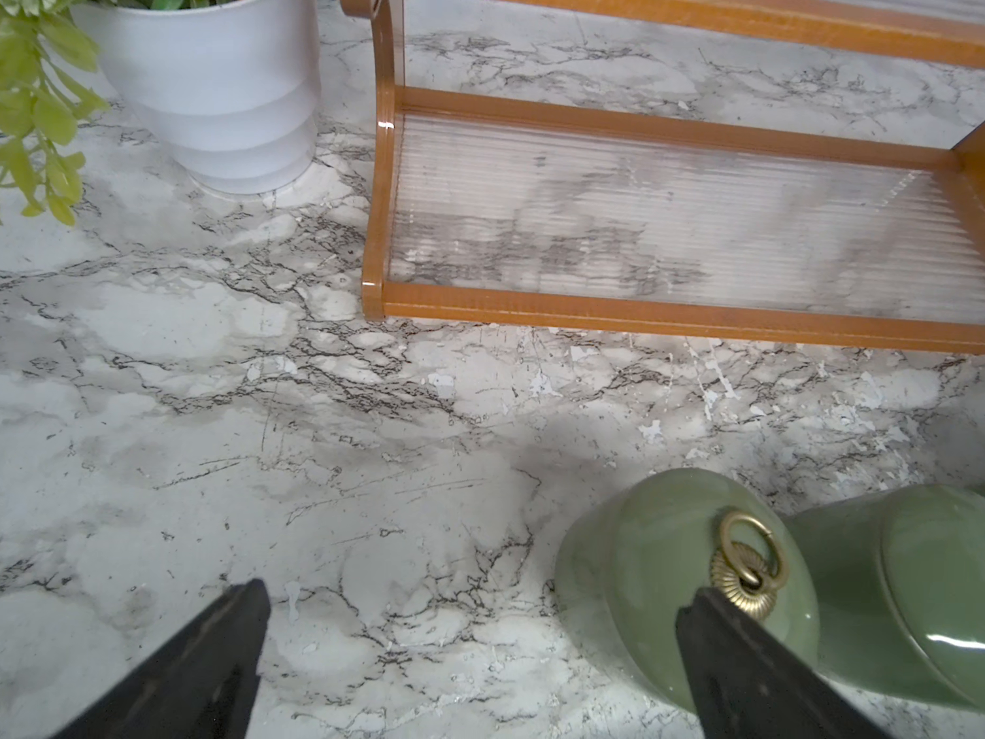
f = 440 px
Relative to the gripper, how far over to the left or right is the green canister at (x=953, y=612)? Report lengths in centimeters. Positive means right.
+17.2
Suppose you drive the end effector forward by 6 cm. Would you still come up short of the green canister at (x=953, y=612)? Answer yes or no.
No.
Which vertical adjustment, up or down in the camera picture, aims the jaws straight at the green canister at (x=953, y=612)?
down
